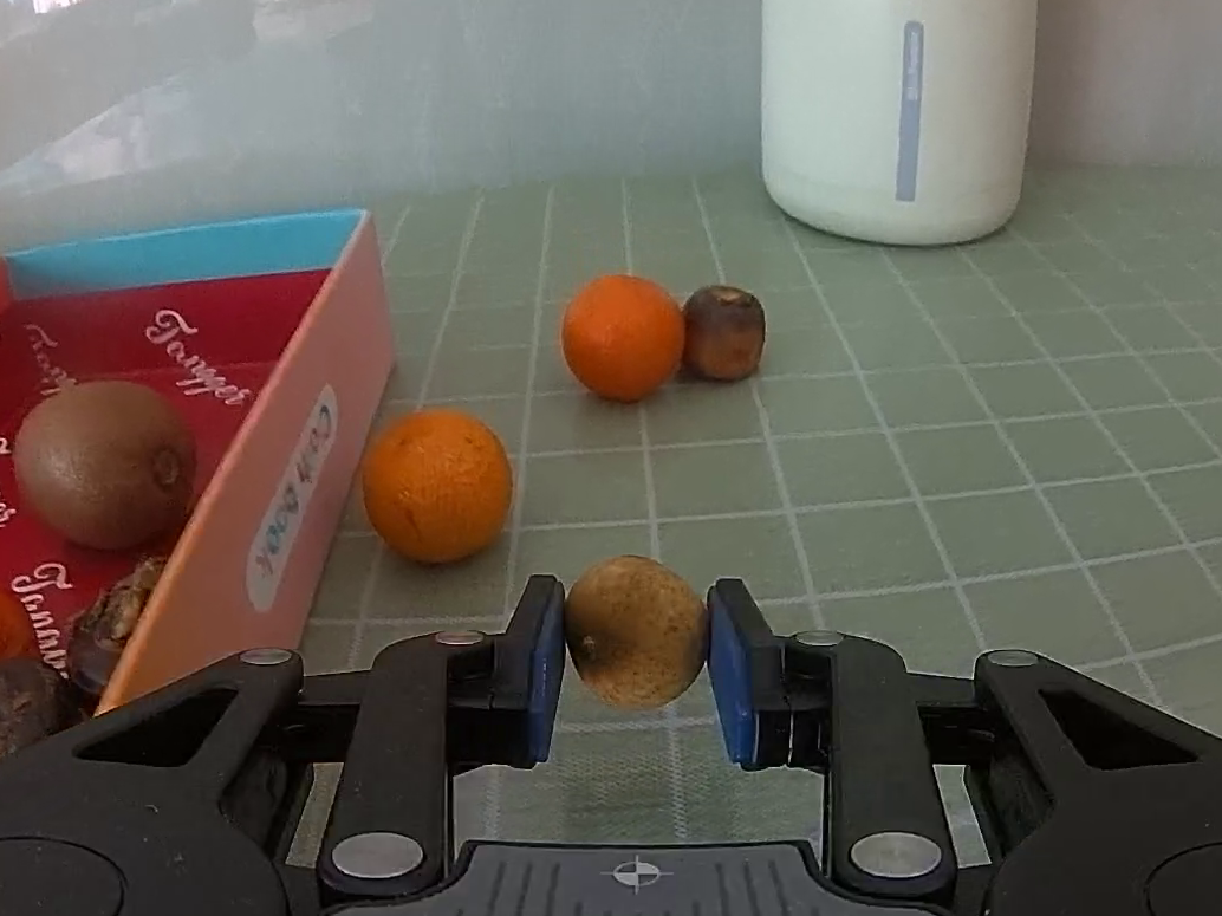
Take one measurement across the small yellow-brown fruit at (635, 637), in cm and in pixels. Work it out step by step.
Actual size ≈ 2.5 cm
Edge pixels: (635, 556), (635, 708)
Size in the image = 708 - 556 = 152 px
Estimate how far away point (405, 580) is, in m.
0.214
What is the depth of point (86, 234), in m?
0.491
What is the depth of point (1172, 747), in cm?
7.1
